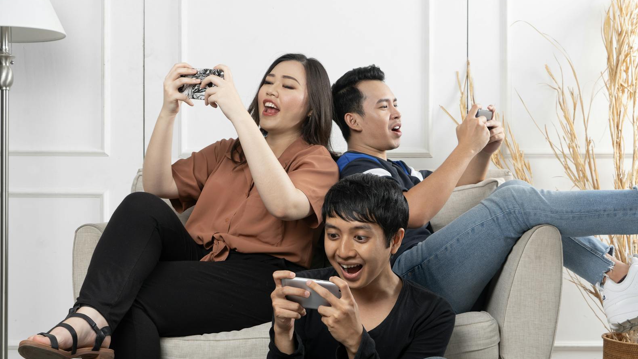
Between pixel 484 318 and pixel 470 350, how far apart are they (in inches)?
3.4

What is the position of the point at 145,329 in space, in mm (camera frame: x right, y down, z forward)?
(-397, 344, 1539)

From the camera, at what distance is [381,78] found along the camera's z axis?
2170 millimetres

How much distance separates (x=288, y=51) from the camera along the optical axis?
2647 millimetres

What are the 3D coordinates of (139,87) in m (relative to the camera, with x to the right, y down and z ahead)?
(-0.71, -0.36, 2.67)

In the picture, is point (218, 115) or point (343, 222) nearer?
point (343, 222)

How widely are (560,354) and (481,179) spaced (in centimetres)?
92

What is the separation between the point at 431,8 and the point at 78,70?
141 centimetres

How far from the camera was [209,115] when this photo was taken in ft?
8.79

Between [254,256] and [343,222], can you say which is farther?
[254,256]

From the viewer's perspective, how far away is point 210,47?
8.73 feet

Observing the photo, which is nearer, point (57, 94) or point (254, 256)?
point (254, 256)

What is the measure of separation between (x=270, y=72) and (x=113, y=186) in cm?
105

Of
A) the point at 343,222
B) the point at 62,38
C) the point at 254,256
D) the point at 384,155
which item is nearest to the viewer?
the point at 343,222

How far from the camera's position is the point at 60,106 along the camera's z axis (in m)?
2.67

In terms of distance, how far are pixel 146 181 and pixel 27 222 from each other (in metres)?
1.03

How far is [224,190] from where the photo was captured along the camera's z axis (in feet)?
6.09

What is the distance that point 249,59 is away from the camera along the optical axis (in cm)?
266

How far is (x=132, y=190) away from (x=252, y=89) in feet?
2.34

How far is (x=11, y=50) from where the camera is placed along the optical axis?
94.7 inches

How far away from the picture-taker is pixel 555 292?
5.32 ft

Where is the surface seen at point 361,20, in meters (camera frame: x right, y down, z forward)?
(0.17, -0.63, 2.65)

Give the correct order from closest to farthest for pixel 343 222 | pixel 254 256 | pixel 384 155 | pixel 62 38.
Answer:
pixel 343 222 < pixel 254 256 < pixel 384 155 < pixel 62 38
